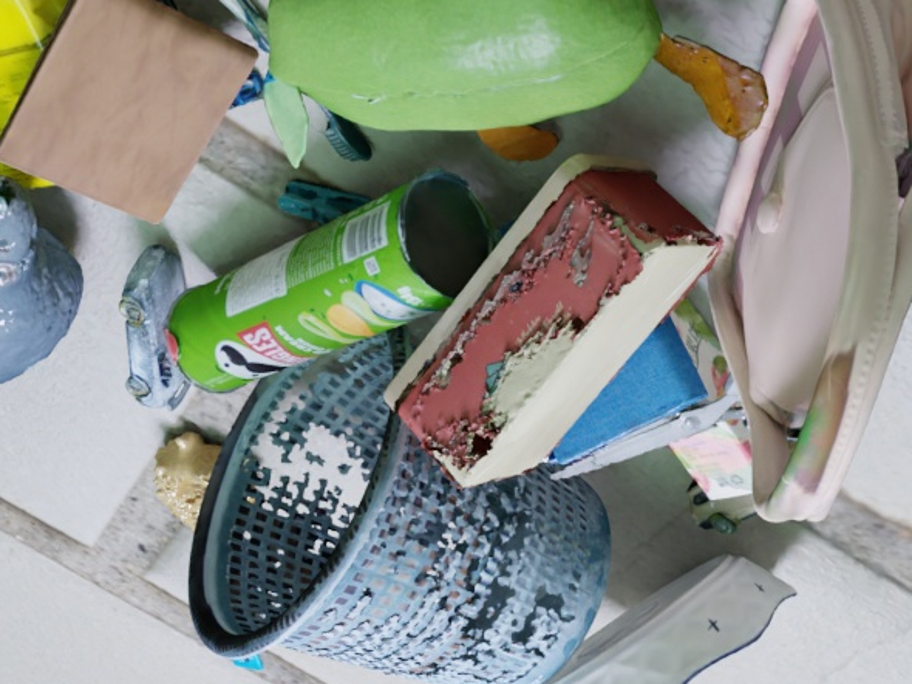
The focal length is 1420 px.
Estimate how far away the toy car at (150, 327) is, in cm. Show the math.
Edges: (151, 244), (158, 409)
Actual span parallel to the image plane: about 10.6 cm
Span in the image = sqrt((158 - 151)^2 + (409 - 244)^2) = 165 px
Distance from the camera = focal length * actual span / span in the image = 1420 * 10.6 / 165 = 91.2 cm
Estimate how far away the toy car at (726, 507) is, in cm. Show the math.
Edges: (714, 442), (726, 534)
Actual span parallel to the image plane: about 5.5 cm
Span in the image = sqrt((726 - 714)^2 + (534 - 442)^2) = 93 px
Distance from the camera = focal length * actual span / span in the image = 1420 * 5.5 / 93 = 84.0 cm
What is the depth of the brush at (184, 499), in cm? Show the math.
Edges: (189, 430), (235, 665)
Actual span parallel to the image plane: about 18.2 cm
Span in the image = sqrt((235 - 189)^2 + (665 - 430)^2) = 239 px
Distance from the camera = focal length * actual span / span in the image = 1420 * 18.2 / 239 = 108.1 cm
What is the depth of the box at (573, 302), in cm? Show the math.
Edges: (660, 187), (430, 456)
Actual span parallel to the image plane: about 17.5 cm
Span in the image = sqrt((660 - 430)^2 + (456 - 187)^2) = 354 px
Distance from the camera = focal length * actual span / span in the image = 1420 * 17.5 / 354 = 70.2 cm
